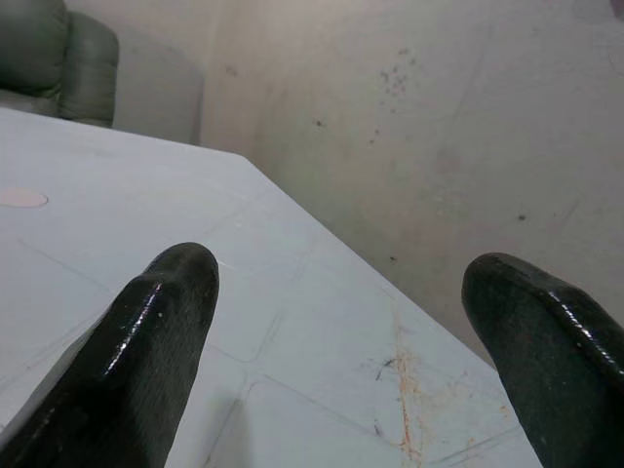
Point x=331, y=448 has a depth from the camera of 230 mm.
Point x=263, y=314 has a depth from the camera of 335 mm.
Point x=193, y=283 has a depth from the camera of 84 mm.
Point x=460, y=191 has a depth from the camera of 669 mm.
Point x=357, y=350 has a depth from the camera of 329 mm.
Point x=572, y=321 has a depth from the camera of 68 mm.
